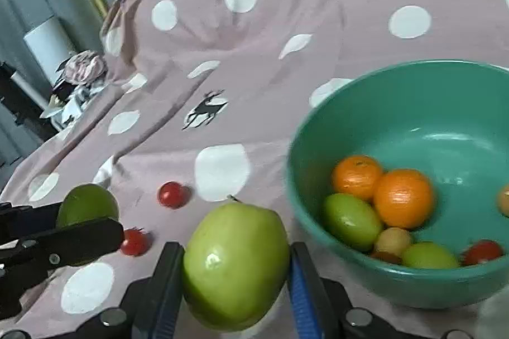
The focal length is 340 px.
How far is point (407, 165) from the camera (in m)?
0.275
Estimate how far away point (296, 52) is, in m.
0.525
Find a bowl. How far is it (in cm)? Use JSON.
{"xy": [432, 70], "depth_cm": 25.2}
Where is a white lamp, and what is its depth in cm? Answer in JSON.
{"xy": [48, 42], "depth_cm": 112.6}
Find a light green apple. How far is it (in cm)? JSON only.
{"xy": [235, 266], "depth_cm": 9.7}
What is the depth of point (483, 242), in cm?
17.7
